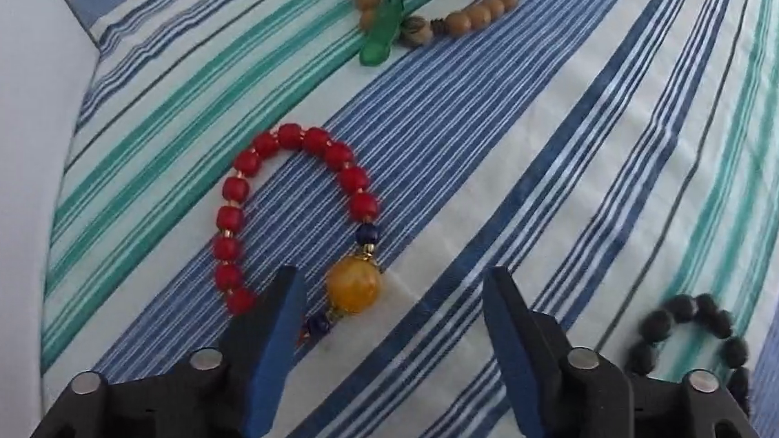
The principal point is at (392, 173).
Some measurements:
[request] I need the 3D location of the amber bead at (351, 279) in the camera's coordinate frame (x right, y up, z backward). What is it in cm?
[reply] (-1.2, -3.3, -12.4)
